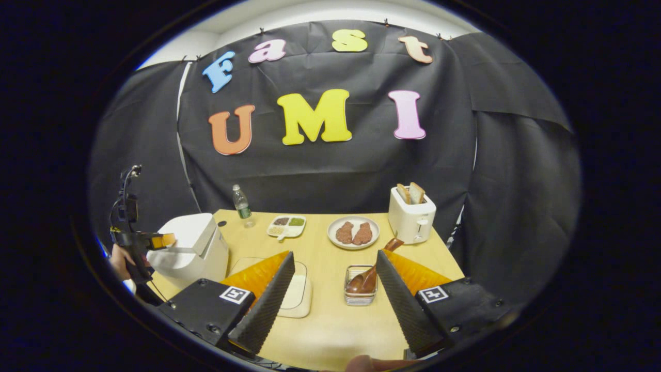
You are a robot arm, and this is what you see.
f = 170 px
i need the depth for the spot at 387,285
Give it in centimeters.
10.4 centimeters
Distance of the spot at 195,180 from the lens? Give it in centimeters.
84.6 centimeters
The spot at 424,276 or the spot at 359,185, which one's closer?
the spot at 424,276
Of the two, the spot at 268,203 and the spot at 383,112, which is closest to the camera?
the spot at 383,112
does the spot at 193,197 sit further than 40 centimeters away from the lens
yes
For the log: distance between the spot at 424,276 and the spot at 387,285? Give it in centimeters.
3.2 centimeters
